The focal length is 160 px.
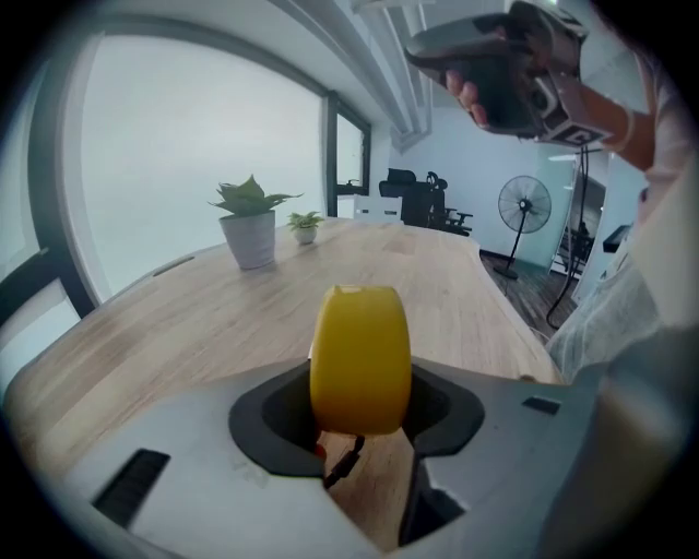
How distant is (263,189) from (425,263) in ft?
3.23

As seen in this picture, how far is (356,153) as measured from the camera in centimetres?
161.1

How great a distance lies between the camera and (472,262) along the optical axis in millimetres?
343

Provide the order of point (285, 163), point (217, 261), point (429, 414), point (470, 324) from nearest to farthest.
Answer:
1. point (429, 414)
2. point (470, 324)
3. point (217, 261)
4. point (285, 163)

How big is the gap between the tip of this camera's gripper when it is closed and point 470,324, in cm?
14.7

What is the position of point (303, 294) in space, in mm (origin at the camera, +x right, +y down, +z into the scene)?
(-67, 22, 220)

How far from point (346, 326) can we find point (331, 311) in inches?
0.46

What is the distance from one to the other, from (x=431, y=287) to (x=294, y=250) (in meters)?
0.30

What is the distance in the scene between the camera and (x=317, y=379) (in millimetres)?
74

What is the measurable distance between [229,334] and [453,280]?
13.30 inches

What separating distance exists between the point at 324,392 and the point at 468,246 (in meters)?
0.57

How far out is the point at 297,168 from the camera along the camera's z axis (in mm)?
1008

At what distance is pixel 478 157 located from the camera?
5.939 ft

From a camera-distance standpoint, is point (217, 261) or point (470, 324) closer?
point (470, 324)

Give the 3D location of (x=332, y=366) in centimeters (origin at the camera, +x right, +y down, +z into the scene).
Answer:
(-1.0, 4.3, 7.4)

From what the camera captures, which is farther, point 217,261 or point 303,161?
point 303,161

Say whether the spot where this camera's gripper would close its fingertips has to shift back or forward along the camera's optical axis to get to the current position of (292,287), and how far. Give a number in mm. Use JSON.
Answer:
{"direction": "forward", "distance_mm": 124}

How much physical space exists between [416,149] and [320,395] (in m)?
3.20

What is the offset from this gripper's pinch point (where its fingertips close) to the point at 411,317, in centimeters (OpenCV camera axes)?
(6.1, -0.8, 7.4)

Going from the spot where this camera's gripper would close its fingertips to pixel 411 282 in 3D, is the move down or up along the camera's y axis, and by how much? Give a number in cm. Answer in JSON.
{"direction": "up", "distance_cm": 4.7}

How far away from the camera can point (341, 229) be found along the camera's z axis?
0.56 metres

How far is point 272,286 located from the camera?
23.4 cm

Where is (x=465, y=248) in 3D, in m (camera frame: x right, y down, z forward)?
(0.346, -0.092, 0.439)

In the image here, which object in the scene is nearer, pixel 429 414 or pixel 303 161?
pixel 429 414

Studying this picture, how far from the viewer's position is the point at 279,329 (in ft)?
0.53

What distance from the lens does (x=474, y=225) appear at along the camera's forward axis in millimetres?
2279

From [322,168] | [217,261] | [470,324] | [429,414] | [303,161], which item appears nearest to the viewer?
[429,414]
